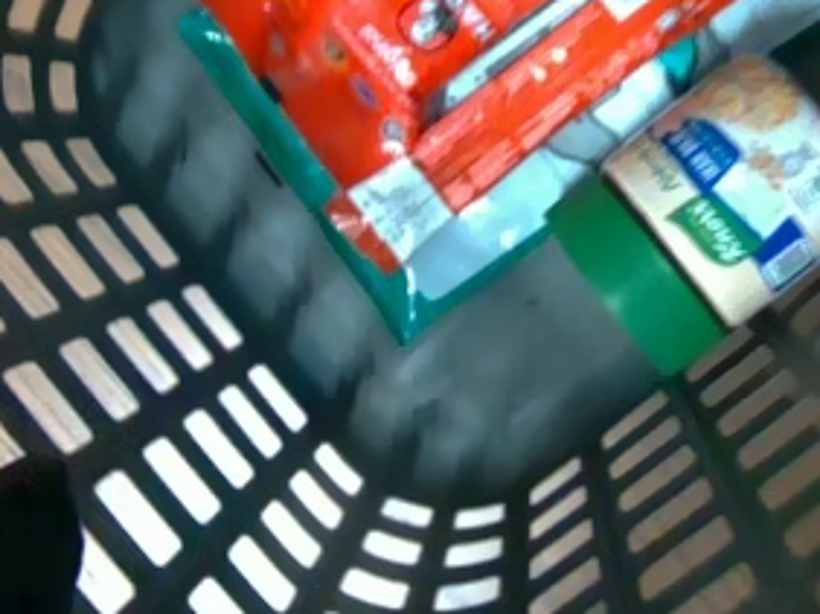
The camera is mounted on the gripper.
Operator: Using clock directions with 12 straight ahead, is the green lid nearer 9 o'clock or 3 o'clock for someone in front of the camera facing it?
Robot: 9 o'clock
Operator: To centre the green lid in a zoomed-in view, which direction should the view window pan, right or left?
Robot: right
